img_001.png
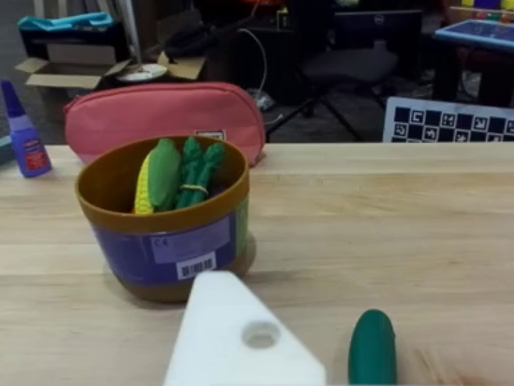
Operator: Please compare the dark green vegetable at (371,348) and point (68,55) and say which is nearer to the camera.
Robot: The dark green vegetable at (371,348)
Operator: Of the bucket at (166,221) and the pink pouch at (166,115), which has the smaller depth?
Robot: The bucket
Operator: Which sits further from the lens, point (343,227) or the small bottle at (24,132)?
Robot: The small bottle at (24,132)
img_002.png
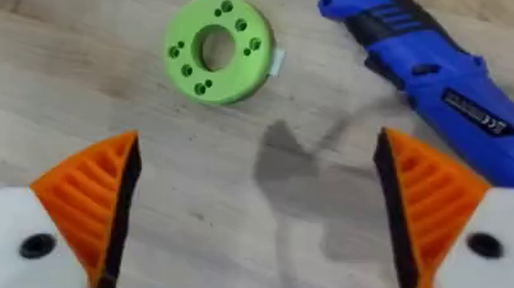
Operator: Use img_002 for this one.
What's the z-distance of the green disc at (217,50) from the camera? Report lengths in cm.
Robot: ~38.8 centimeters
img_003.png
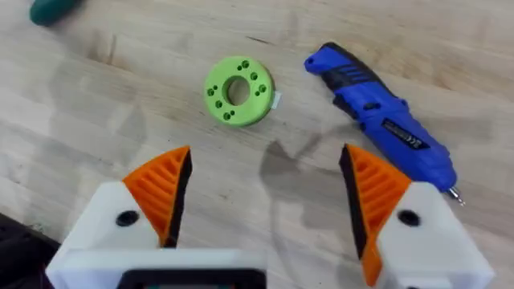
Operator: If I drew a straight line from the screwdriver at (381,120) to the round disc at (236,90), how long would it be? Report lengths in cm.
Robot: ~18.3 centimeters
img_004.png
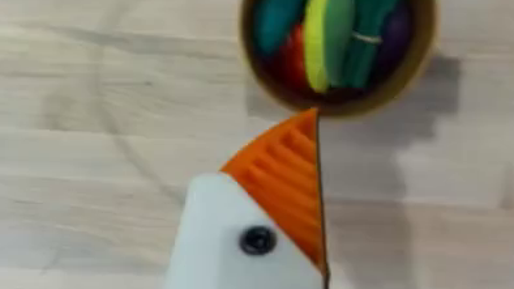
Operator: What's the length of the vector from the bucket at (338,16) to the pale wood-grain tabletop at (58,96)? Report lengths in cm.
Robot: ~27.6 centimeters
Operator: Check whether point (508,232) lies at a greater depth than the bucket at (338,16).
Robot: Yes
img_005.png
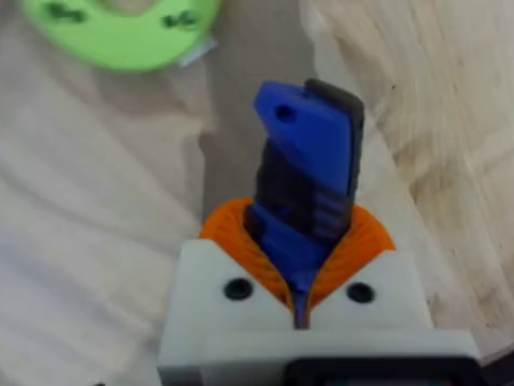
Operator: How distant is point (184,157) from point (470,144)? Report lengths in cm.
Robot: ~20.6 centimeters
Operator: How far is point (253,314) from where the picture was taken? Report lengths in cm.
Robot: ~13.0 centimeters
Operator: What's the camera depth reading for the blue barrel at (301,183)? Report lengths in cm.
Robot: ~16.6 centimeters
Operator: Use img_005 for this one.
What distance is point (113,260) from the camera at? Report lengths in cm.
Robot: ~28.3 centimeters
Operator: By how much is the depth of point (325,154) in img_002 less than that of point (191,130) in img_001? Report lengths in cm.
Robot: 22.0 centimeters
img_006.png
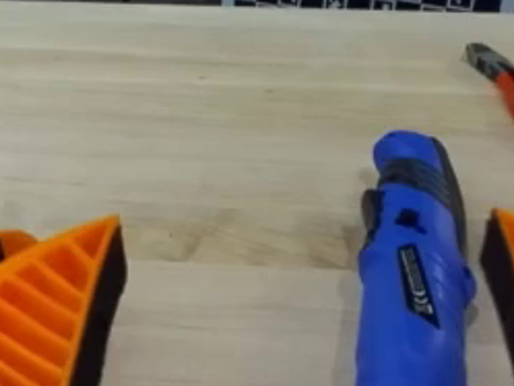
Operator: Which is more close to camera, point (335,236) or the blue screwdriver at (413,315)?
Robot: The blue screwdriver at (413,315)
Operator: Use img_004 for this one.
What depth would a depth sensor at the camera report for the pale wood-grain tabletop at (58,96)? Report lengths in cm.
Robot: ~46.5 centimeters
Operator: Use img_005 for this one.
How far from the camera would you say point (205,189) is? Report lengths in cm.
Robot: ~26.3 centimeters
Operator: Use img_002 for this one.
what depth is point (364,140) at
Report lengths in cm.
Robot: ~36.6 centimeters
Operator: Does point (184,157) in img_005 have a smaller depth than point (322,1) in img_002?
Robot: Yes
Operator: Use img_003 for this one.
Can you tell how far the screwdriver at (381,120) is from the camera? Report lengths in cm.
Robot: ~30.6 centimeters
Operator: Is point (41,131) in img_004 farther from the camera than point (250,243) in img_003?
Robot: Yes
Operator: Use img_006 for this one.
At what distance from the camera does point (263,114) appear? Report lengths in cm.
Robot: ~52.4 centimeters
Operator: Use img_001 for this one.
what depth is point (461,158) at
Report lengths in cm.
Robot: ~60.4 centimeters
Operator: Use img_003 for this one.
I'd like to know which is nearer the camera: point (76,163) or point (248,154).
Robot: Point (248,154)
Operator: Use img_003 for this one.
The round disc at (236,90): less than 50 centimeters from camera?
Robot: Yes
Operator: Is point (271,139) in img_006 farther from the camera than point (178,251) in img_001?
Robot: Yes
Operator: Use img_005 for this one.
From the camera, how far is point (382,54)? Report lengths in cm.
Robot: ~23.2 centimeters
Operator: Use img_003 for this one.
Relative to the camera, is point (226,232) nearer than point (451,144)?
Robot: No
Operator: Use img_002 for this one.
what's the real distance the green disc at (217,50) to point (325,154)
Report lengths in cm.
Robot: ~12.5 centimeters
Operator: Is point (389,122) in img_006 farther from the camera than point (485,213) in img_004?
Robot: Yes
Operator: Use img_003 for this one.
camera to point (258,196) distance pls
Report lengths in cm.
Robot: ~38.5 centimeters
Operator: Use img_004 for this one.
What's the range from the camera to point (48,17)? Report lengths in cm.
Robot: ~46.0 centimeters
